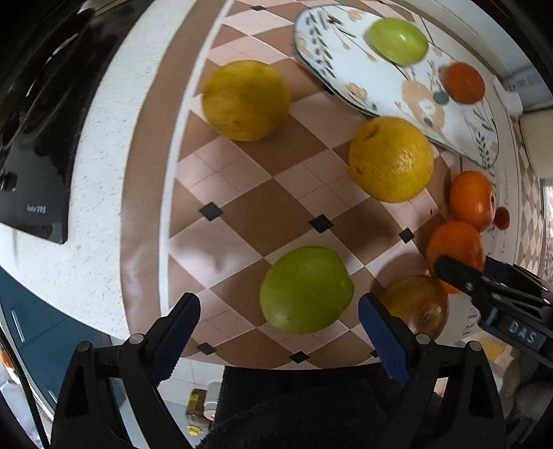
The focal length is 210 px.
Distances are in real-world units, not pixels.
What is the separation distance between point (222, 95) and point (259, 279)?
0.130 meters

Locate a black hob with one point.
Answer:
(31, 172)

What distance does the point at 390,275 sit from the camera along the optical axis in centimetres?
16.9

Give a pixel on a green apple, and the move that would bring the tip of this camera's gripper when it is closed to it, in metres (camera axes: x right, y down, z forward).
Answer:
(306, 289), offset (0.016, -0.004, -0.016)

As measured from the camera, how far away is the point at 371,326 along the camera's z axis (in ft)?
0.305

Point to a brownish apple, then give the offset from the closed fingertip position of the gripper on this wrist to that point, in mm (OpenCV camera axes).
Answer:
[416,302], offset (103, 16, -3)

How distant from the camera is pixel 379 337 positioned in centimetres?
8.3

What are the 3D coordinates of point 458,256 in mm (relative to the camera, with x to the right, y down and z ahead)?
(140, 17, 120)

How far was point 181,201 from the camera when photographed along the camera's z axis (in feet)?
0.495

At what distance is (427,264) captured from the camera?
160 mm

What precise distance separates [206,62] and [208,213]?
144mm

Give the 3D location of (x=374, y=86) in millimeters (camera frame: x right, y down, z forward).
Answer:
(88, -135, 144)

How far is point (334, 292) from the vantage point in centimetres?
11.6

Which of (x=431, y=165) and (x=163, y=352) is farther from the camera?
(x=431, y=165)

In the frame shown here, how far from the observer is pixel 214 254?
0.157 metres

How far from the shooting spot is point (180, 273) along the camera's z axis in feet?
0.512

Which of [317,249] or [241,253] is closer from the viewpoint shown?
[317,249]

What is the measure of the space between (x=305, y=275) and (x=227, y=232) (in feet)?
0.230

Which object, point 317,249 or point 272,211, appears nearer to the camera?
point 317,249

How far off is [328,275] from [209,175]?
111 mm
